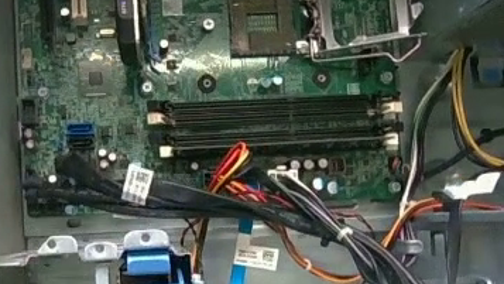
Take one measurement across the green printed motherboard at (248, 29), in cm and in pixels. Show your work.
True span ≈ 24.0 cm
Edges: (19, 29), (390, 29)
Span in pixels = 390 - 19 = 371 px
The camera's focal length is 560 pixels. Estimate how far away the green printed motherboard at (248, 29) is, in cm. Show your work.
Depth = focal length × true span / span in pixels = 560 × 24.0 / 371 = 36.2 cm
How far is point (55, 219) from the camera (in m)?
0.363
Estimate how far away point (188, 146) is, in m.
0.347
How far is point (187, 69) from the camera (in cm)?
36.2
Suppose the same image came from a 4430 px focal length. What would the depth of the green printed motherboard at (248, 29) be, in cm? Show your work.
Depth = focal length × true span / span in pixels = 4430 × 24.0 / 371 = 286.6 cm
